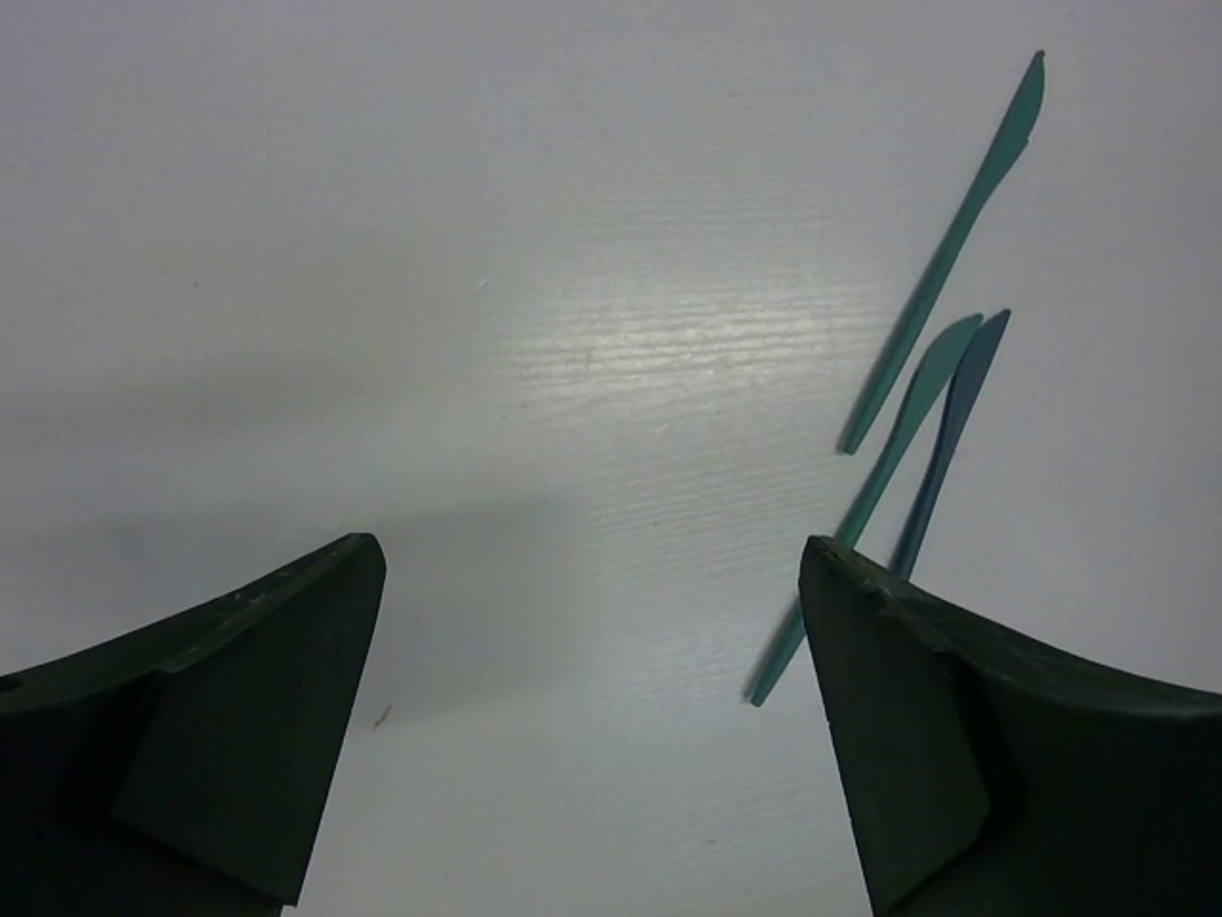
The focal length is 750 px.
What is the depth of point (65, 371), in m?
0.238
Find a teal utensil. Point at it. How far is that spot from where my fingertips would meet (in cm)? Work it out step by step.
Where the fingertips would meet: at (586, 551), depth ~ 14.9 cm
Teal utensil: at (1007, 144), depth ~ 30.8 cm
Ahead = object depth - fingertip depth = 30.8 - 14.9 = 15.9 cm
Right of the fingertips ~ 16.9 cm
Down from the fingertips ~ -15.2 cm
Distance = sqrt(ahead**2 + right**2 + down**2) = sqrt(15.9**2 + 16.9**2 + (-15.2)**2) = 27.7 cm
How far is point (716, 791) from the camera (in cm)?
30.6
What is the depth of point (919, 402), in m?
0.309
